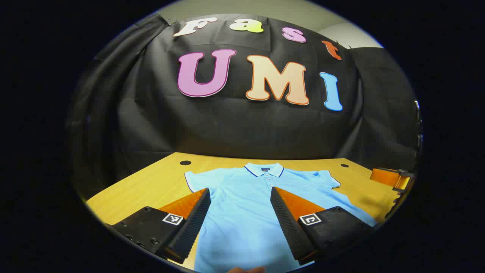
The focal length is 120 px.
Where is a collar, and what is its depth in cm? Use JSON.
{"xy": [253, 168], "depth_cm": 47.4}
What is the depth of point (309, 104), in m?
0.54
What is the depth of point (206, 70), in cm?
48.8
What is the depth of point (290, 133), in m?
0.58
